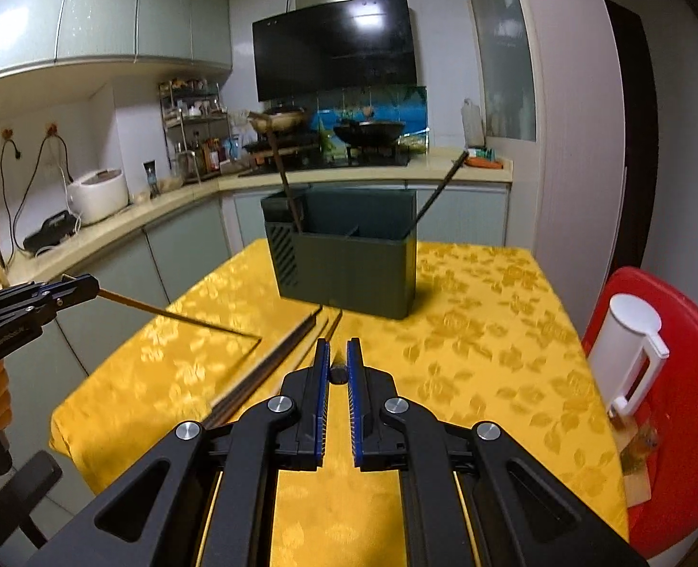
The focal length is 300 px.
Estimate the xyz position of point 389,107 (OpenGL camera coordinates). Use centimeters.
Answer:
(22.1, 91.7, -133.6)

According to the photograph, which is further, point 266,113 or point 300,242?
point 266,113

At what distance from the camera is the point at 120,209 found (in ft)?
3.12

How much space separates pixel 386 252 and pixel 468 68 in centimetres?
144.1

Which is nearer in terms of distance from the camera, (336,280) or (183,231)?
(336,280)

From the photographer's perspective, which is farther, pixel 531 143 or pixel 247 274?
pixel 531 143

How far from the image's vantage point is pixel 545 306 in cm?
38.1

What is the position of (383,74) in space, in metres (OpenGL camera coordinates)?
(0.178, 0.999, -1.149)

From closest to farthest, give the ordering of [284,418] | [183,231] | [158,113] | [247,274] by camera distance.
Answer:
[284,418] < [247,274] < [183,231] < [158,113]

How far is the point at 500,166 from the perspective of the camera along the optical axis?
3.070 ft

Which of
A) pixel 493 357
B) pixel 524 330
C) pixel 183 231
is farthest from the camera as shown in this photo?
pixel 183 231

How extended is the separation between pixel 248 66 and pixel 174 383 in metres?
1.80

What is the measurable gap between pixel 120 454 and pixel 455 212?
1110 millimetres

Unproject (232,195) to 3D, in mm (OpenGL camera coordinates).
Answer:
(-508, 381, -1176)

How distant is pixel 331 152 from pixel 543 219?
1.20 meters

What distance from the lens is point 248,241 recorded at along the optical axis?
4.176 feet

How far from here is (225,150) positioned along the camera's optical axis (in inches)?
56.82

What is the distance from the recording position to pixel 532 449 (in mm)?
199

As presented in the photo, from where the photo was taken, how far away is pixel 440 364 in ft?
1.04

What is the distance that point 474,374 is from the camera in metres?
0.29

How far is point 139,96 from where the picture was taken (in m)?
0.94

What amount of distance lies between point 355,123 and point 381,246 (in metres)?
0.90

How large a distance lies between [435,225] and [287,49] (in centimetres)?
118.4
